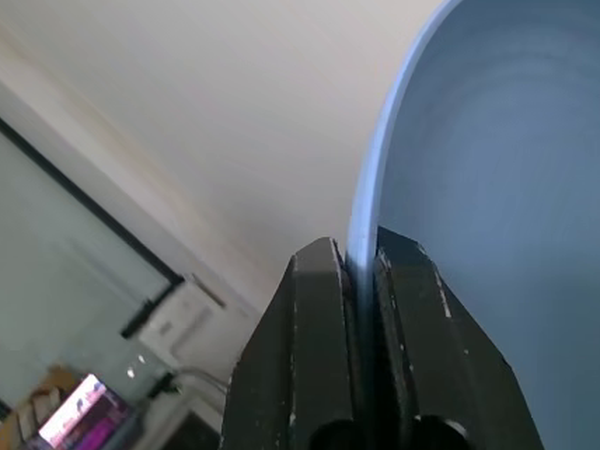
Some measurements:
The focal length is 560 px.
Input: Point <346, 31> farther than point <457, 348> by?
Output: Around 733mm.
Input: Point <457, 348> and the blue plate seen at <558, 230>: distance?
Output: Around 98mm.
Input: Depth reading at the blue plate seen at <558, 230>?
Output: Around 150mm.
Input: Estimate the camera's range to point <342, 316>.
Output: Around 71mm.
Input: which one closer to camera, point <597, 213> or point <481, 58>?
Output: Point <481, 58>.
